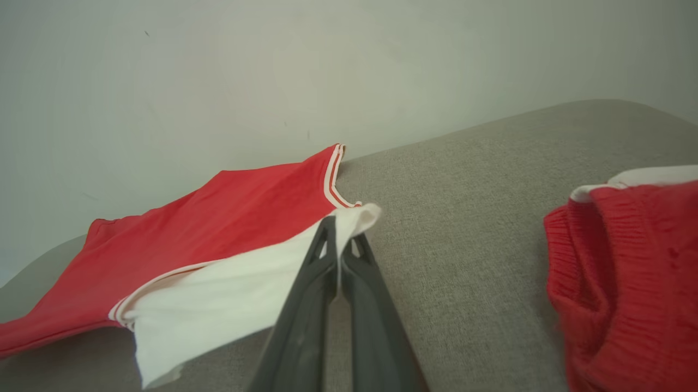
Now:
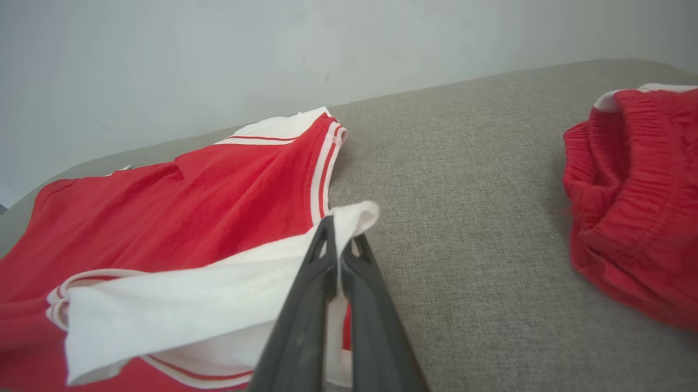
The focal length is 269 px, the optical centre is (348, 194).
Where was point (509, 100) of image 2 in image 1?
[485, 163]
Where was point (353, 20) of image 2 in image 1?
[326, 83]
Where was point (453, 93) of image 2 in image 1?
[429, 155]
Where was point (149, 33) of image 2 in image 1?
[126, 109]
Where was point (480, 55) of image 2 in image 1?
[454, 103]
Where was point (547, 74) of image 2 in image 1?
[520, 127]
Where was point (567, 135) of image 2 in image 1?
[547, 223]
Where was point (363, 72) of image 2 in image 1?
[341, 128]
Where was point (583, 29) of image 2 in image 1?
[551, 69]
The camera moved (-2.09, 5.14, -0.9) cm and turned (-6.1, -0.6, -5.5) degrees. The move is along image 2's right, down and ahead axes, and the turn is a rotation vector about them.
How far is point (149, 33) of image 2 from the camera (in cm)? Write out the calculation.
Same point in image 1: (126, 109)
Lens distortion: too large to triangulate
Estimated depth ≈ 48.9 cm
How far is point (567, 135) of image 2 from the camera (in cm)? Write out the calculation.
Same point in image 1: (547, 223)
Lens distortion: small
Corrected for the turn = (547, 223) rotated by (6.1, 0.6, 5.5) degrees = (547, 213)
Parallax in y = 213 − 135 = 78 px
Pixels from centre = 213 − 194 = 19 px
Depth = (focal length × move down − pixels from centre × move ahead) ÷ parallax = (269 × 5.14 − 19 × (-0.9)) ÷ 78 = (1382.66 − (-17.1)) ÷ 78 = 1399.76 ÷ 78 = 17.9 cm
